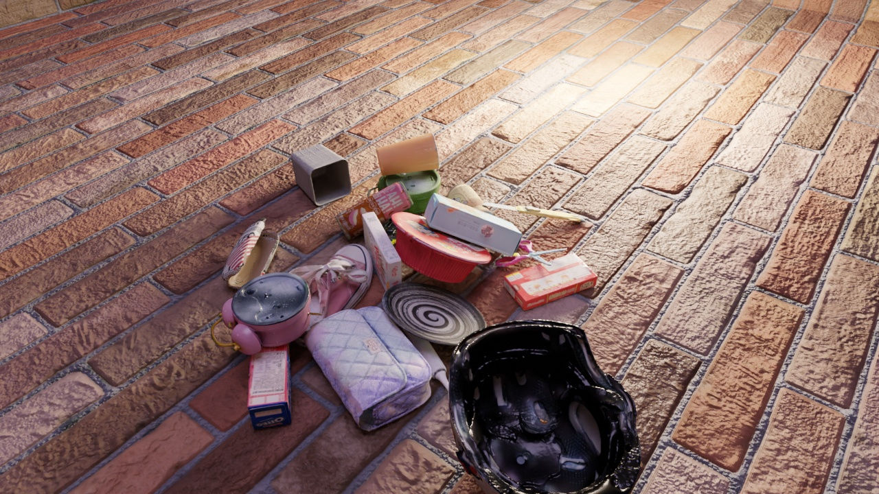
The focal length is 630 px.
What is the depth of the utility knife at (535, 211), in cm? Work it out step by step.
Edge pixels: (483, 203), (588, 219)
True size across the line of sight ≈ 21.4 cm
Size in pixels = √((588 − 483)² + (219 − 203)²) = 106 px
Distance from the camera = focal length × true size ÷ size in pixels = 630 × 21.4 ÷ 106 = 127.2 cm
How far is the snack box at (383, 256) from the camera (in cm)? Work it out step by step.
Edge pixels: (366, 212), (396, 284)
True size across the line of sight ≈ 14.2 cm
Size in pixels = √((396 − 366)² + (284 − 212)²) = 78 px
Distance from the camera = focal length × true size ÷ size in pixels = 630 × 14.2 ÷ 78 = 114.7 cm
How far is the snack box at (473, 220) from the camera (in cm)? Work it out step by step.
Edge pixels: (426, 208), (518, 243)
True size across the line of sight ≈ 18.3 cm
Size in pixels = √((518 − 426)² + (243 − 208)²) = 98 px
Distance from the camera = focal length × true size ÷ size in pixels = 630 × 18.3 ÷ 98 = 117.6 cm
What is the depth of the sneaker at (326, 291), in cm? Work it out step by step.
Edge pixels: (365, 247), (310, 327)
True size across the line of sight ≈ 16.7 cm
Size in pixels = √((365 − 310)² + (327 − 247)²) = 97 px
Distance from the camera = focal length × true size ÷ size in pixels = 630 × 16.7 ÷ 97 = 108.5 cm
